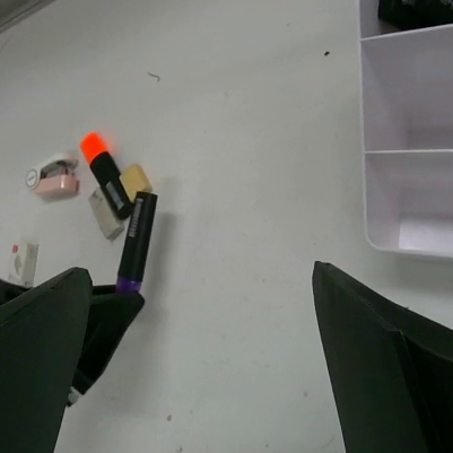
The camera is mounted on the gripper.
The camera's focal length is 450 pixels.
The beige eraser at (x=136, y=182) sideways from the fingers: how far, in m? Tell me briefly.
0.071 m left, roughly.
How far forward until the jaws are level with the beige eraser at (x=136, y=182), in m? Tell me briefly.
About 0.220 m.
